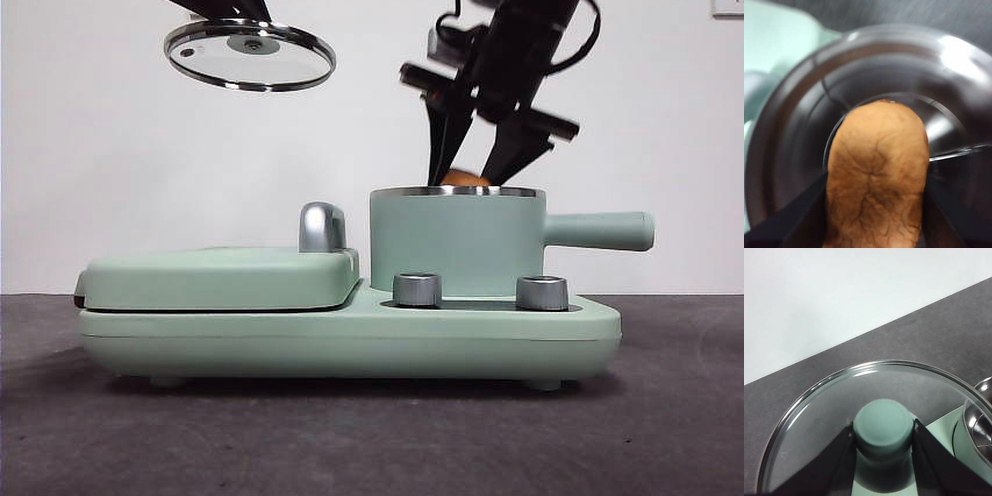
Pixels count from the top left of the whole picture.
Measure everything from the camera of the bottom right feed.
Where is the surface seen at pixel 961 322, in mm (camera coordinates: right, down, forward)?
(244, -131, 601)

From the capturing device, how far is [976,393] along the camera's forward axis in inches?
6.57

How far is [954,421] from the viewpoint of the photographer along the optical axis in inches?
14.88

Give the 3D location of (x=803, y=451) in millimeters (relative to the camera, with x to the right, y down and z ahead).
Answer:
(-44, 55, 166)

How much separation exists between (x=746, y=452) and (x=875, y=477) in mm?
415

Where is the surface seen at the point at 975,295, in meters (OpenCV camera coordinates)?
(0.312, -0.221, 0.664)

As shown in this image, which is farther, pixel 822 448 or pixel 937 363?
pixel 937 363

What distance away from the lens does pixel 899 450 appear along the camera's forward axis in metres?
0.11

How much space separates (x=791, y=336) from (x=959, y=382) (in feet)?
1.42

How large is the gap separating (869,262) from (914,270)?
0.13 m

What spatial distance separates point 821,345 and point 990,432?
0.42 metres

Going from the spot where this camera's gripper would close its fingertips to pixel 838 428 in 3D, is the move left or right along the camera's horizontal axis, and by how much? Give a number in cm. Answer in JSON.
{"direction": "left", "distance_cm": 3.1}

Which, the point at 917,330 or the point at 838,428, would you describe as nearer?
the point at 838,428

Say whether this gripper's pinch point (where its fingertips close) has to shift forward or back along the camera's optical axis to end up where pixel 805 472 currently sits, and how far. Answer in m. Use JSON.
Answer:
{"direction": "back", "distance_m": 0.045}

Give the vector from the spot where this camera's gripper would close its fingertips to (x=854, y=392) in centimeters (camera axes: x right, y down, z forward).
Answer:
(-2.0, -1.3, 6.9)

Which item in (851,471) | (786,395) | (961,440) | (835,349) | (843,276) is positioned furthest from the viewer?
(835,349)

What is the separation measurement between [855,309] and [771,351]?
0.21 metres

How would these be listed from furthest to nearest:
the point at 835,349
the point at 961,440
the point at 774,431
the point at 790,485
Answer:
the point at 835,349 → the point at 961,440 → the point at 774,431 → the point at 790,485

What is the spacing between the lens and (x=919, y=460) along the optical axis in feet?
0.33

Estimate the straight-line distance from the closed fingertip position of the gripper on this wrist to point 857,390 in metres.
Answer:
0.07

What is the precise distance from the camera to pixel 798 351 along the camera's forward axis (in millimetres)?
564

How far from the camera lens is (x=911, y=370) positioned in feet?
0.63

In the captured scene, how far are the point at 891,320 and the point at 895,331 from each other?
48mm

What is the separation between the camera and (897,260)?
1.707ft

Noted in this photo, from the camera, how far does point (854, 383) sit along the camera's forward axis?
0.19 metres

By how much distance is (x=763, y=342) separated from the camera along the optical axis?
1.660 feet

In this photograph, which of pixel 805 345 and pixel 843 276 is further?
pixel 805 345
